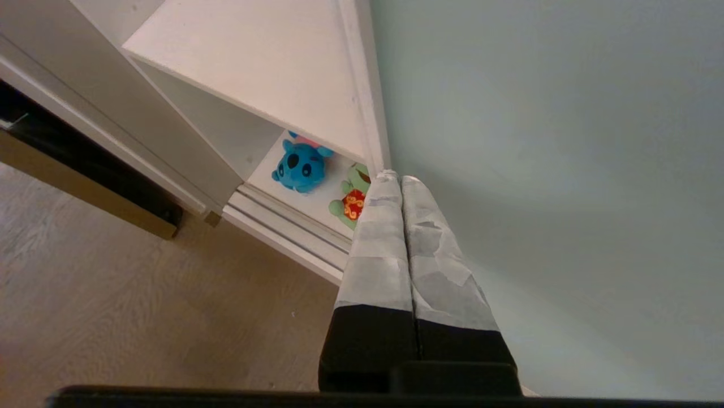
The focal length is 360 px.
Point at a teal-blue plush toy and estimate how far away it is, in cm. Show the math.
Pixel: (297, 173)
Opposite edges: (283, 157), (324, 173)
Apparent span = sqrt((324 - 283)**2 + (173 - 157)**2) = 44 px
True span ~ 11.3 cm
Depth = focal length * true span / apparent span = 360 * 11.3 / 44 = 92.5 cm
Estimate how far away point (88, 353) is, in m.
0.943
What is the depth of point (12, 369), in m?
0.953
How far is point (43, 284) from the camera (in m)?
1.040
